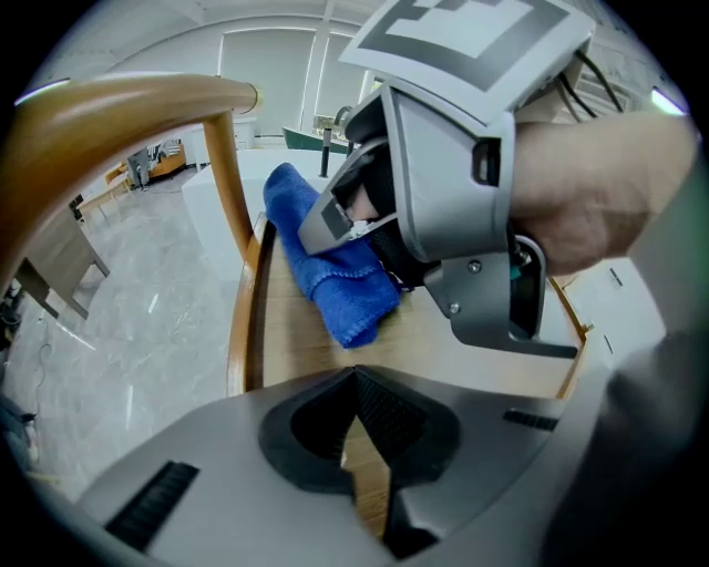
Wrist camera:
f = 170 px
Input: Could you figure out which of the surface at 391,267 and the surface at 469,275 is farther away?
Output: Depth comparison of the surface at 391,267 and the surface at 469,275: the farther is the surface at 391,267.
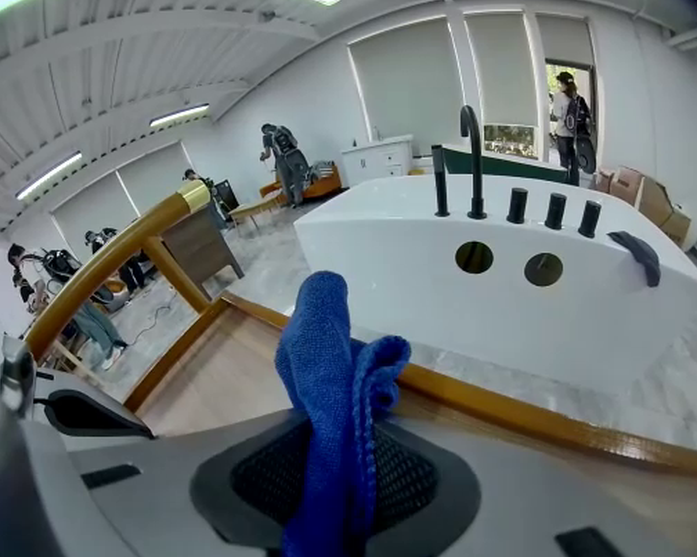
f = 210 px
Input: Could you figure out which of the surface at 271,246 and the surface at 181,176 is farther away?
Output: Depth comparison of the surface at 271,246 and the surface at 181,176: the farther is the surface at 181,176.
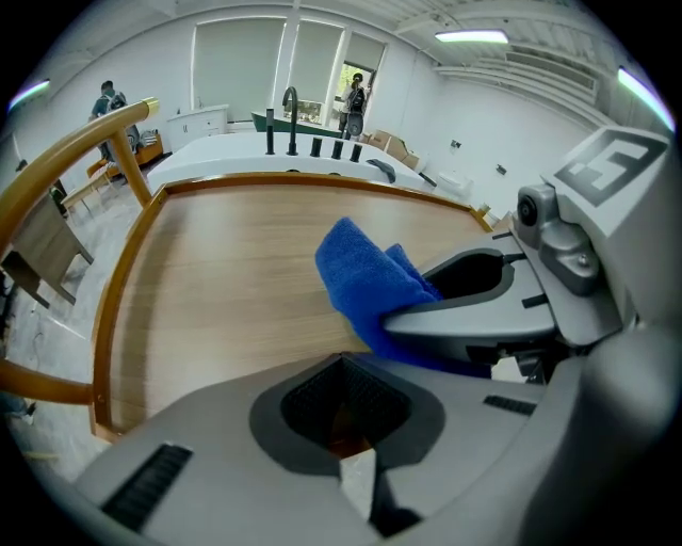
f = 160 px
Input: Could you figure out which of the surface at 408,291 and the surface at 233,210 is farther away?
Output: Depth comparison of the surface at 408,291 and the surface at 233,210: the farther is the surface at 233,210.
